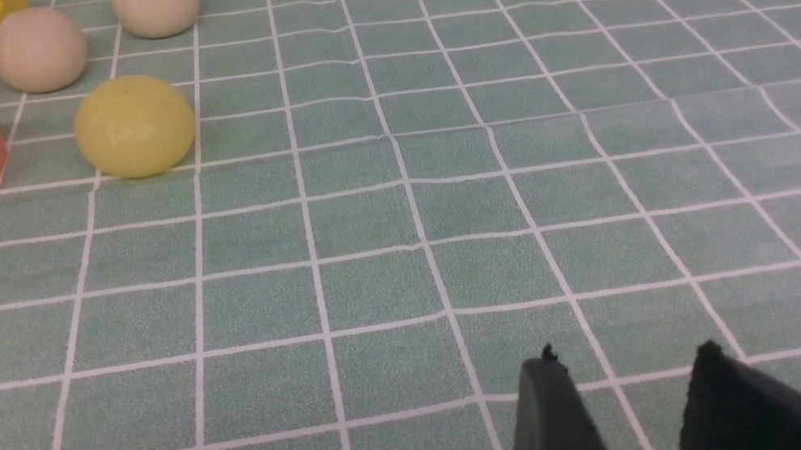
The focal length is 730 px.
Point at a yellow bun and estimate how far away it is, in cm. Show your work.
Location: (134, 127)
Edge pixels: (74, 127), (194, 127)
Size in pixels = 194 - 74 = 120 px
Physical size ≈ 5.5 cm
Depth = focal length * physical size / size in pixels = 730 * 5.5 / 120 = 33.5 cm
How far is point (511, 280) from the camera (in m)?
0.285
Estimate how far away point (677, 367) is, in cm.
24.9
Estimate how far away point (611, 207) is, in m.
0.311
